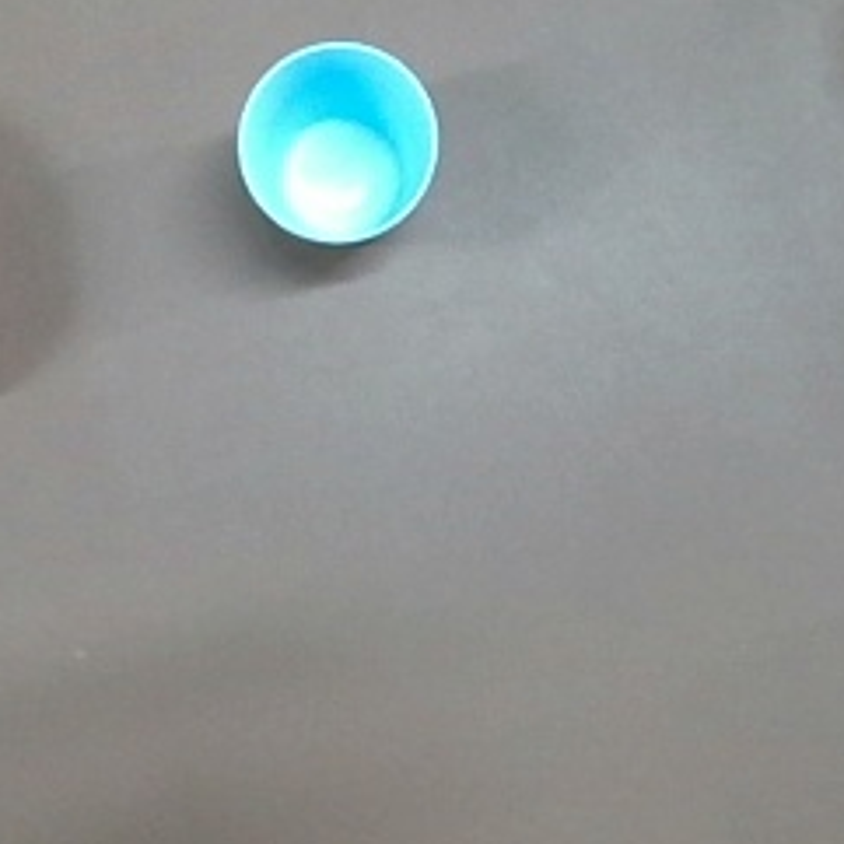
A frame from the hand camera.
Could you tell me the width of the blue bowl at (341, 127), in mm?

82 millimeters

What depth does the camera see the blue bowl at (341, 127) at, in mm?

588 millimeters

